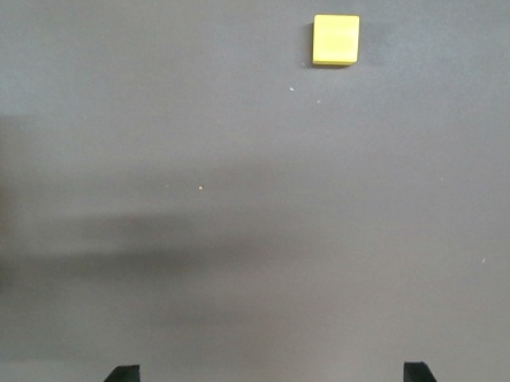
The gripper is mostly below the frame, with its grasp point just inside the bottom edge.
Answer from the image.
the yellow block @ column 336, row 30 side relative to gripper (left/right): Right
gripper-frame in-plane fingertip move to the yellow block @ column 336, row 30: Right: 0.052 metres, up: 0.219 metres
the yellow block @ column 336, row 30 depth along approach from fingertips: 0.356 metres
